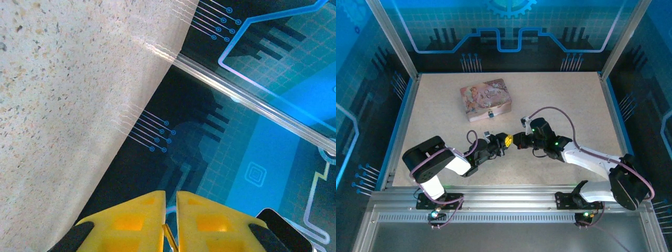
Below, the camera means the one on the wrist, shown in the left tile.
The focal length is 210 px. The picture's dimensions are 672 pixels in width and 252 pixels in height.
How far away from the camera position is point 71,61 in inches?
5.94

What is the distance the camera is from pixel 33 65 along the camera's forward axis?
118mm

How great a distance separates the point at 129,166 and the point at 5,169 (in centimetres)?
55.9

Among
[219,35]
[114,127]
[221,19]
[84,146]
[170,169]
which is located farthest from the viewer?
[170,169]

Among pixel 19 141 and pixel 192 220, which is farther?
pixel 19 141

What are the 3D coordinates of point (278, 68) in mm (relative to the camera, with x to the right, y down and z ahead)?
(357, -184, 651)

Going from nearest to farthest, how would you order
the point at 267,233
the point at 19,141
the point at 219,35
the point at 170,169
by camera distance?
the point at 267,233 → the point at 19,141 → the point at 219,35 → the point at 170,169

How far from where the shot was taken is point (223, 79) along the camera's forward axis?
81.2cm

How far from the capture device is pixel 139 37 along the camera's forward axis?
0.865ft

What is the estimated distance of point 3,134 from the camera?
124 mm

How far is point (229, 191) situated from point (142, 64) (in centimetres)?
57.3

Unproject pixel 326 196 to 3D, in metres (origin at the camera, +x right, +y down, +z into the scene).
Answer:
(0.615, 0.274, 0.782)

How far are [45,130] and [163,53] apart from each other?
1.212 ft

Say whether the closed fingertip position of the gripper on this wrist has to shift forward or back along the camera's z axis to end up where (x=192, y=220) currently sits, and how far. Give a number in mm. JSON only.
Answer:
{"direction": "back", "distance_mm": 28}

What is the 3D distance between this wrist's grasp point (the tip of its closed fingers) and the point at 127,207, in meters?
0.026

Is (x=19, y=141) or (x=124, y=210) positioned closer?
(x=124, y=210)

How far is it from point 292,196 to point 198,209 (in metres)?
0.863

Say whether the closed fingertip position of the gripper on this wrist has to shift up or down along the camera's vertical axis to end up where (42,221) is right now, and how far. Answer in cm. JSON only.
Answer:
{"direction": "down", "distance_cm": 10.3}

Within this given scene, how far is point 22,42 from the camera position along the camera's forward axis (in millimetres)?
102

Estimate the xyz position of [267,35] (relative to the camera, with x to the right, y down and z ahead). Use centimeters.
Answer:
(28.3, -25.6, 57.3)

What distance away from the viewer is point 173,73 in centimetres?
82.2

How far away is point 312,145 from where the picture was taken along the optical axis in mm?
836

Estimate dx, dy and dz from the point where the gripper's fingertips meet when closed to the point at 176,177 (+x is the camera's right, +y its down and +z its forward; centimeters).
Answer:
(2.7, 14.5, 61.9)

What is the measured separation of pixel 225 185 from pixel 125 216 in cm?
72.3

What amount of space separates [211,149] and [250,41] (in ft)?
1.258

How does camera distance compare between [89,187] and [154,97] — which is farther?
[154,97]

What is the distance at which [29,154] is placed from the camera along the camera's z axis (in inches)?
6.48
